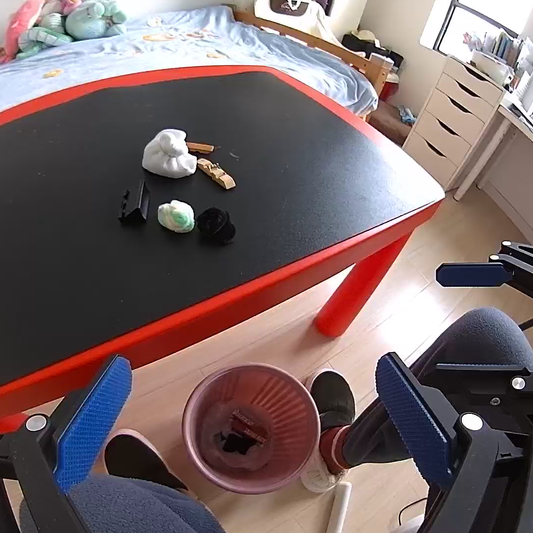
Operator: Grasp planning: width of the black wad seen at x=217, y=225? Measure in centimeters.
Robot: Roughly 2.7 centimeters.
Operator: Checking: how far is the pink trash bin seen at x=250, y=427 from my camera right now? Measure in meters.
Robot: Roughly 0.578 meters.
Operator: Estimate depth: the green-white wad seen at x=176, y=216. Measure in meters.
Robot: Roughly 0.243 meters.
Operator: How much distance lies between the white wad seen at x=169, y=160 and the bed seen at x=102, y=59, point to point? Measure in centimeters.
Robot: Roughly 81.3 centimeters.
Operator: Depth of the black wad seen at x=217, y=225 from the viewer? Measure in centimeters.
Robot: Roughly 24.4 centimeters.
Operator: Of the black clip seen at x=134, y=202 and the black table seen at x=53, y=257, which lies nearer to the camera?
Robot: The black table.
